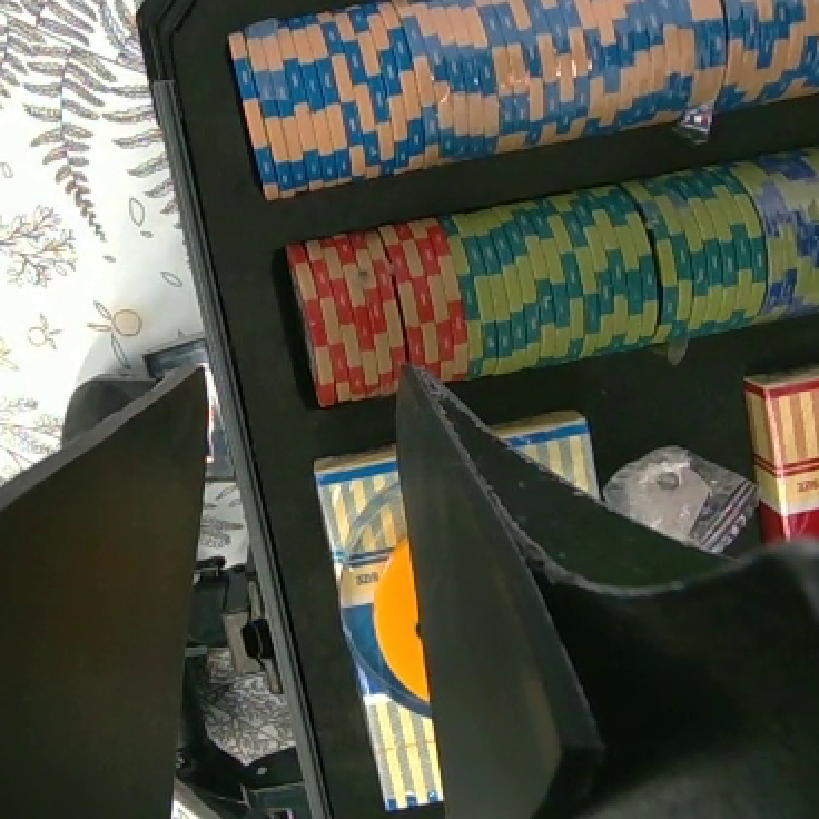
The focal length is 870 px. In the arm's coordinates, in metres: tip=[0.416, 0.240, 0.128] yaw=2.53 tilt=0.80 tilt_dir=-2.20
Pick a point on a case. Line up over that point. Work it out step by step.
Case: pixel (639, 401)
Spot straight below the gripper: (298, 344)
Offset right in the image ≈ 0.083 m
Offset up in the image ≈ -0.017 m
Image right, in the arm's axes = (cos(yaw), sin(yaw)) = (cos(2.53), sin(2.53)) = (-0.819, 0.574)
Image up, in the arm's axes = (-sin(yaw), cos(yaw)) = (-0.574, -0.819)
Move = offset right × image right + offset up × image up = 0.083 × (-0.819, 0.574) + (-0.017) × (-0.574, -0.819) = (-0.058, 0.062) m
Target = tip + move = (0.416, 0.240) + (-0.058, 0.062) = (0.358, 0.302) m
Distance to move = √((-0.058)² + 0.062²) = 0.085 m
Already lined up (within 0.02 m)? 0.085 ≥ 0.02, so no
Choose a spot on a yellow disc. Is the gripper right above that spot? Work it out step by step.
Yellow disc: pixel (397, 613)
Spot straight below the gripper: (298, 344)
Offset right in the image ≈ 0.021 m
Offset up in the image ≈ -0.060 m
Image right, in the arm's axes = (cos(yaw), sin(yaw)) = (cos(2.53), sin(2.53)) = (-0.819, 0.574)
Image up, in the arm's axes = (-sin(yaw), cos(yaw)) = (-0.574, -0.819)
Move = offset right × image right + offset up × image up = 0.021 × (-0.819, 0.574) + (-0.060) × (-0.574, -0.819) = (0.017, 0.061) m
Target = tip + move = (0.416, 0.240) + (0.017, 0.061) = (0.433, 0.301) m
Distance to move = √(0.017² + 0.061²) = 0.063 m
Lined up (within 0.02 m)? 0.063 ≥ 0.02, so no
